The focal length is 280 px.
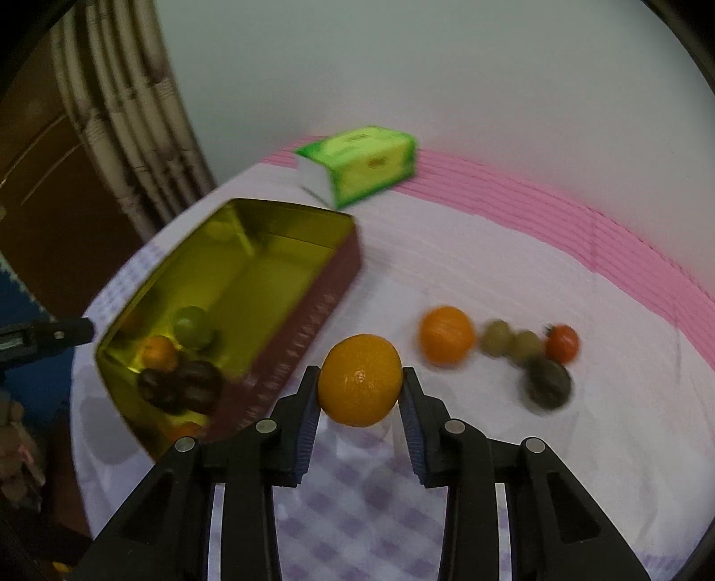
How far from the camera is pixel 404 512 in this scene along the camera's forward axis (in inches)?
5.14

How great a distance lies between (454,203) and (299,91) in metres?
0.435

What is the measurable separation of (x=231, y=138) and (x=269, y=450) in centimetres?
94.9

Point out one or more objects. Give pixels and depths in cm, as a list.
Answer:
- tablecloth [447,277]: 23.7 cm
- orange [359,380]: 10.2 cm
- gold tin [286,243]: 28.7 cm

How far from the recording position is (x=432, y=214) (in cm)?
29.7

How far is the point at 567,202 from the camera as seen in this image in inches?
11.44

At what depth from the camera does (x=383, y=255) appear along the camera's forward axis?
263mm

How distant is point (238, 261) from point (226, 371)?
0.131m

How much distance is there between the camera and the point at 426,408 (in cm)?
8.7

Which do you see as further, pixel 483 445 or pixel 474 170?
pixel 474 170

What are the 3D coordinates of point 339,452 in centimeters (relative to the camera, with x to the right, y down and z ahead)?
(-1.3, 9.7, 16.0)

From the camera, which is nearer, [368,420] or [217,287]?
[368,420]

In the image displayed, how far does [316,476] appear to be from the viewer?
5.93 inches

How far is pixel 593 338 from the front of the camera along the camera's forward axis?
177mm

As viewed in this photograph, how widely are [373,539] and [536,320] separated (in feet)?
0.679

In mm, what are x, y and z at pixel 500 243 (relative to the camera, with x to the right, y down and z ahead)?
(148, -62, 256)

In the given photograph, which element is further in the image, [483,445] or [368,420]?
[368,420]

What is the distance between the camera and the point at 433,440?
0.238 feet
